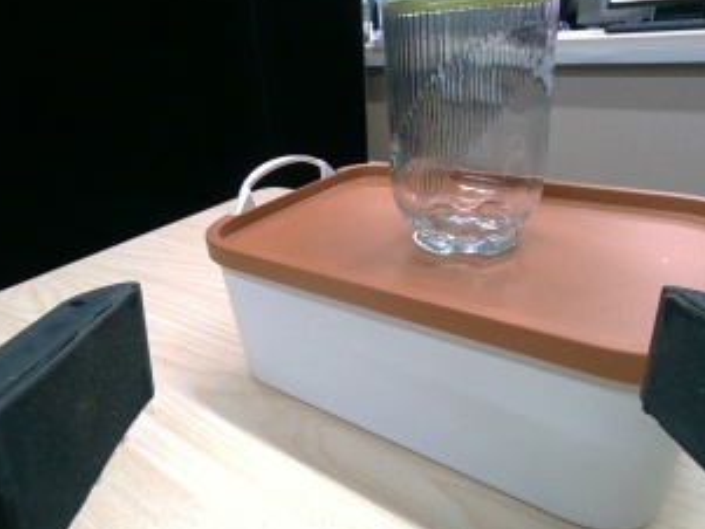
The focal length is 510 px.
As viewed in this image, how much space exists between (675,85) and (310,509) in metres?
1.472

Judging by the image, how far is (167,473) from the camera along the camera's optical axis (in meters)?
0.261

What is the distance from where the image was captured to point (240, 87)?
1.448 meters

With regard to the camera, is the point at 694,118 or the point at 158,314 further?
the point at 694,118

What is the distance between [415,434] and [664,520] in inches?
4.36

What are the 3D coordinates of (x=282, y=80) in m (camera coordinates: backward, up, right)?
(-1.496, 0.542, -0.207)

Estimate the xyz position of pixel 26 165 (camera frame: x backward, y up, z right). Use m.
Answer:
(-0.993, 0.197, -0.645)

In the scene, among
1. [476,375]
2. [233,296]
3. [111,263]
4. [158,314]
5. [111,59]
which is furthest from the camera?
[111,59]

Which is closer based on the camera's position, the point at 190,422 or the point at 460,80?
the point at 460,80

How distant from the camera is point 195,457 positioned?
10.67 inches

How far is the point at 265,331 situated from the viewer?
291 millimetres

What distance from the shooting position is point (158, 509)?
242 millimetres

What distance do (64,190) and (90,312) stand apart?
1.155m

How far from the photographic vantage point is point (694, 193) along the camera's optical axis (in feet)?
4.531

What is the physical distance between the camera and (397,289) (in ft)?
0.708

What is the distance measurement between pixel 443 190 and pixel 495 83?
0.173 feet

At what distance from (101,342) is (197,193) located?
137.0 centimetres

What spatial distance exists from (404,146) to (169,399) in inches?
8.28

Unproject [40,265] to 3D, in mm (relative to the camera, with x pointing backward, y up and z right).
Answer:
(-1042, -2, -646)

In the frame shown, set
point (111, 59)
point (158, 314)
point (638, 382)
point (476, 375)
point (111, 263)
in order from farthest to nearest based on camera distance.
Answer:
point (111, 59) → point (111, 263) → point (158, 314) → point (476, 375) → point (638, 382)

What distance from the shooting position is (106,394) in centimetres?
7.2

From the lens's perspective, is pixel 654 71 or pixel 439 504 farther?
pixel 654 71

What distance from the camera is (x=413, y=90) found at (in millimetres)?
231
